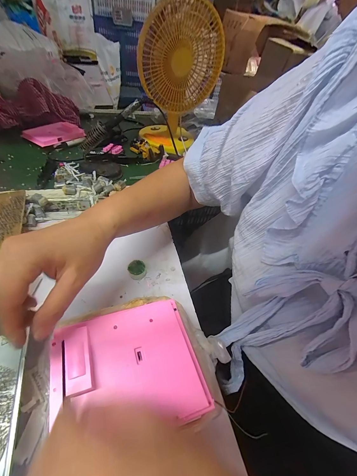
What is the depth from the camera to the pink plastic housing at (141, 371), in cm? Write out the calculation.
Edges: (48, 399), (213, 400)
Physical size parallel to the image plane ≈ 17.9 cm
Size in the image = √((213 − 48)² + (400 − 399)²) = 165 px
Focal length ≈ 200 px
Depth = focal length × physical size / size in the image = 200 × 17.9 / 165 = 21.7 cm
